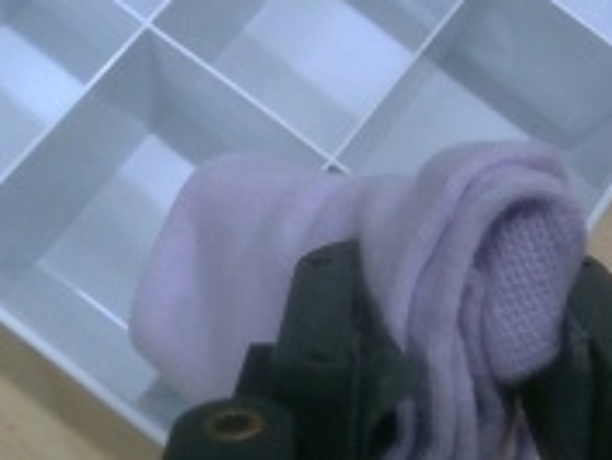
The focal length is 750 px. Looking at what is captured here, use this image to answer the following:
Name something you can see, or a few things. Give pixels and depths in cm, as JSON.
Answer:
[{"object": "rolled lilac sock", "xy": [402, 271], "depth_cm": 8.5}]

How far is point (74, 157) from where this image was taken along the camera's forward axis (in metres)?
0.215

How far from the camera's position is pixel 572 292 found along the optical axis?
0.282ft

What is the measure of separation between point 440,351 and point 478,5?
7.05 inches

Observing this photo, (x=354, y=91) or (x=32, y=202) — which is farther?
(x=354, y=91)

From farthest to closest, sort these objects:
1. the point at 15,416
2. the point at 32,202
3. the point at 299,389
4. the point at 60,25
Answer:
the point at 60,25
the point at 15,416
the point at 32,202
the point at 299,389

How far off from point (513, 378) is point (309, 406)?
0.027m

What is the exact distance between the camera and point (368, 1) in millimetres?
267

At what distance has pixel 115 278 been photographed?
0.242 meters

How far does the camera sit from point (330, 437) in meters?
0.074

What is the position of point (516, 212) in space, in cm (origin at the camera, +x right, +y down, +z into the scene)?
(2.5, -0.2, 8.6)

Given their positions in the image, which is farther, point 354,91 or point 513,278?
point 354,91

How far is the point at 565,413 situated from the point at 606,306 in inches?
0.51

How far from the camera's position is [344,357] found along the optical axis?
0.074 meters

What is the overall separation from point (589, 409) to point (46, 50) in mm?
231

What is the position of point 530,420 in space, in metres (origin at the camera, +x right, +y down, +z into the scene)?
(0.028, 0.024, 0.091)

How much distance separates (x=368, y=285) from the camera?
0.092m

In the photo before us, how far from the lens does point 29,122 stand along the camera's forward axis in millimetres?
253
